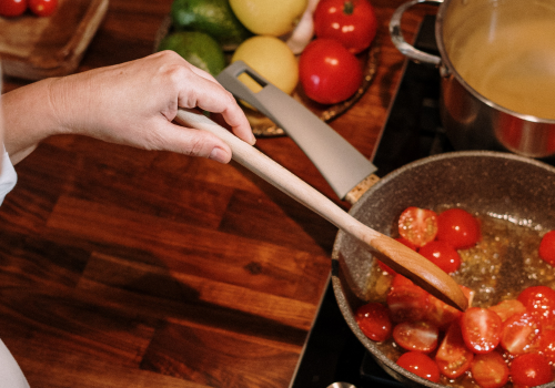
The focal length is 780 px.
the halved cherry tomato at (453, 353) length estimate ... 4.6cm
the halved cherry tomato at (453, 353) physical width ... 3.0cm
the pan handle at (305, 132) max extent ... 16.5cm
